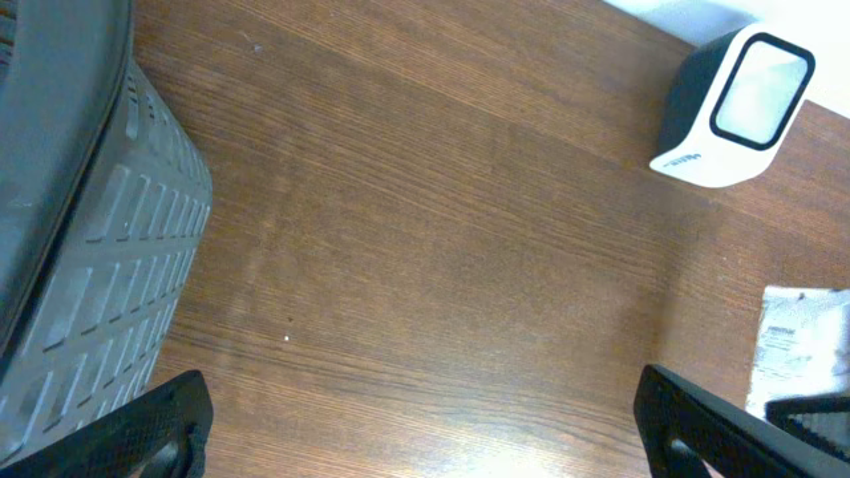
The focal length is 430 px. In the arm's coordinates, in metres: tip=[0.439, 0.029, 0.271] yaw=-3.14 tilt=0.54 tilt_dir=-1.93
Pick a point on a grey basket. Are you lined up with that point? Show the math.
Grey basket: at (84, 351)
Where the gripper would land: (357, 293)
Gap right in the picture ≈ -0.114 m
Gap up in the picture ≈ -0.007 m
Picture right, in the arm's axes = (cos(yaw), sin(yaw)) = (cos(-3.14), sin(-3.14)) = (-1.000, -0.002)
Picture up, in the arm's axes = (-sin(yaw), cos(yaw)) = (0.002, -1.000)
Move = gap right * picture right + gap up * picture up = -0.114 * (-1.000, -0.002) + (-0.007) * (0.002, -1.000) = (0.114, 0.007) m
Goal = tip + move = (0.439, 0.029) + (0.114, 0.007) = (0.553, 0.036) m
Distance to move = sqrt(0.114^2 + 0.007^2) = 0.114 m
Lined up (within 0.02 m)? 0.114 >= 0.02, so no
